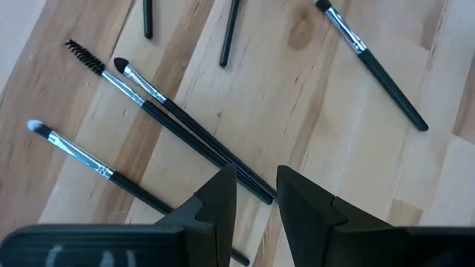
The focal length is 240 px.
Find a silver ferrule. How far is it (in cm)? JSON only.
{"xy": [56, 139], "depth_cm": 13.7}
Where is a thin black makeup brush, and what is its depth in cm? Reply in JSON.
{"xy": [37, 126], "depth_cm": 13.4}
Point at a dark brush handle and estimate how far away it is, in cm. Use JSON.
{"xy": [367, 56], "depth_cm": 18.0}
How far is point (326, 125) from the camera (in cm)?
17.6
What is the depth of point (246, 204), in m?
0.162
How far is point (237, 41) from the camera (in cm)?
16.4
